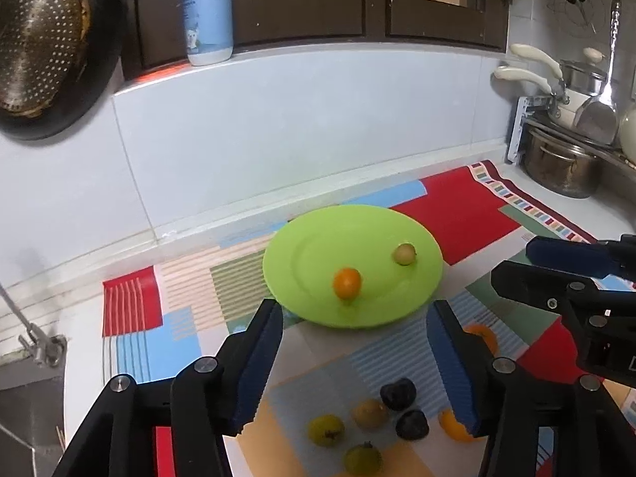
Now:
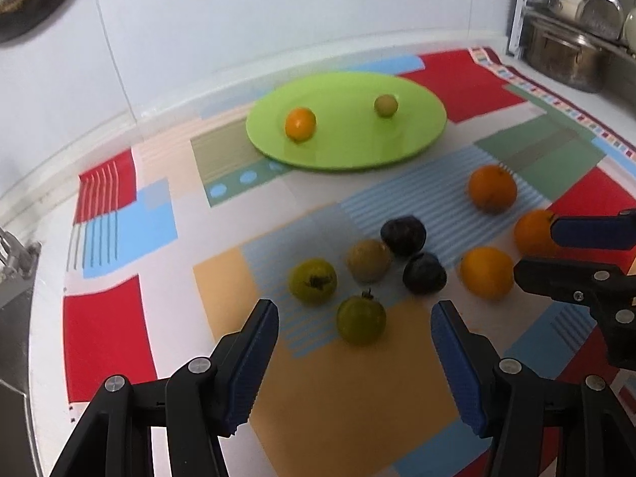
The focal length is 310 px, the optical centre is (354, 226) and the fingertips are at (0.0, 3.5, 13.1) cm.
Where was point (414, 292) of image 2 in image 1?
[404, 439]
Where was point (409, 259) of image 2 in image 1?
[401, 414]
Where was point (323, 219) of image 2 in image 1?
[334, 370]
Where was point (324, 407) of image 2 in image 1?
out of view
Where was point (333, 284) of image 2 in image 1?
[342, 434]
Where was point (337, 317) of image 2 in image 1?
[345, 459]
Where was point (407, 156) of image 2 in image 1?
[403, 316]
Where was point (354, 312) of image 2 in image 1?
[358, 456]
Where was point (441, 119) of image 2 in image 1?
[438, 270]
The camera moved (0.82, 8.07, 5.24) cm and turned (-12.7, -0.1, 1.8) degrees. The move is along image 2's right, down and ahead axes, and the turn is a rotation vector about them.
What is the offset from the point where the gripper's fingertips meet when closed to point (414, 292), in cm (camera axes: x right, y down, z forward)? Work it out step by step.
Same point in image 1: (404, 439)
Lens distortion: too large to triangulate
Depth ~ 18.6 cm
Right of the camera ~ 3.7 cm
Down from the camera ~ 4.1 cm
From the fingertips = (right, down, depth) - fingertips = (3.7, 4.1, 18.6) - (0.0, 3.5, 13.1) = (3.7, 0.6, 5.5) cm
Between the fingers? no
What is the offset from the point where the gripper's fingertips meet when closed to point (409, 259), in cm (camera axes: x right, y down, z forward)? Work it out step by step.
Same point in image 1: (401, 414)
Lens distortion: too large to triangulate
Depth ~ 19.4 cm
Right of the camera = (x - centre x) * depth / focal length = (409 - 354) * 19.4 / 310 = 3.4 cm
Down from the camera = (y - centre y) * depth / focal length = (259 - 226) * 19.4 / 310 = 2.1 cm
From the fingertips = (right, down, depth) - fingertips = (3.4, 2.1, 19.4) - (0.0, 3.5, 13.1) = (3.4, -1.4, 6.3) cm
Between the fingers? no
